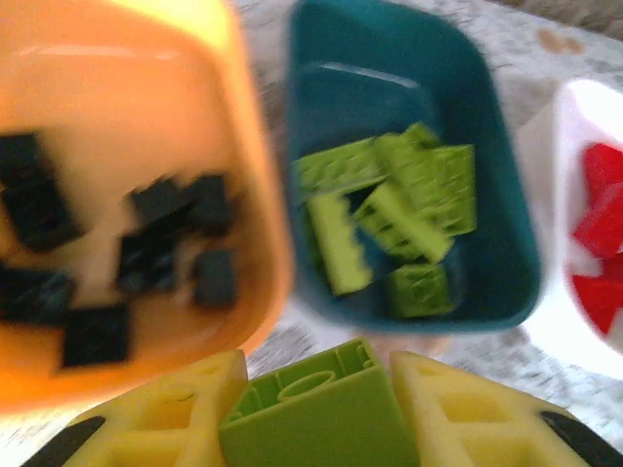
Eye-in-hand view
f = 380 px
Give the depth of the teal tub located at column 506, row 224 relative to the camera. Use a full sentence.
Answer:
The teal tub located at column 506, row 224 has a depth from the camera of 25.9cm.
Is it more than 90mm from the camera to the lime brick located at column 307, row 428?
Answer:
no
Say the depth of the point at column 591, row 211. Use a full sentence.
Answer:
The distance from the camera to the point at column 591, row 211 is 34.0cm.
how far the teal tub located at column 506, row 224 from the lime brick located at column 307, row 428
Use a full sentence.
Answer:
The distance of the teal tub located at column 506, row 224 from the lime brick located at column 307, row 428 is about 23.6cm.
